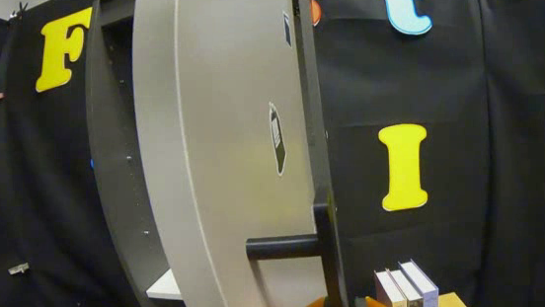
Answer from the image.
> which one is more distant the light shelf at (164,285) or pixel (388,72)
pixel (388,72)
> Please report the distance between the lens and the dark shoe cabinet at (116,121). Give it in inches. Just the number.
20.7
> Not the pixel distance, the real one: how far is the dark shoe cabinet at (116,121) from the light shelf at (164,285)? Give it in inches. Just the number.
13.4
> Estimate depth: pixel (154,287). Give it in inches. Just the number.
20.3
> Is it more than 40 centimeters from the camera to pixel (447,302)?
yes
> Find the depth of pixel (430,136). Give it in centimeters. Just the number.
94.6
